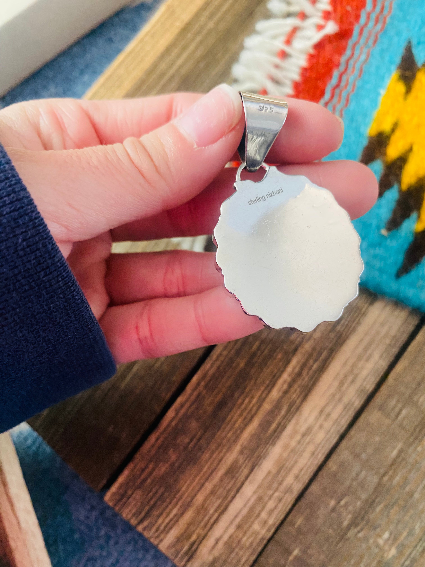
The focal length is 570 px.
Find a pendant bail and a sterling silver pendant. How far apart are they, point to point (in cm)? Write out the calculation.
Pendant bail: at (260, 127), depth ≈ 14.3 cm
Sterling silver pendant: at (285, 237), depth ≈ 14.5 cm
Gap across the image ≈ 2.8 cm
Depth gap = 14.5 - 14.3 = 0.2 cm
Straight-line distance = sqrt(gap across the image^2 + depth gap^2) = sqrt(2.8^2 + 0.2^2) = 2.8 cm
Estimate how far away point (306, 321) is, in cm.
14.4
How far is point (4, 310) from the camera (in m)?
0.132
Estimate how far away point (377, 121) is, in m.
0.183
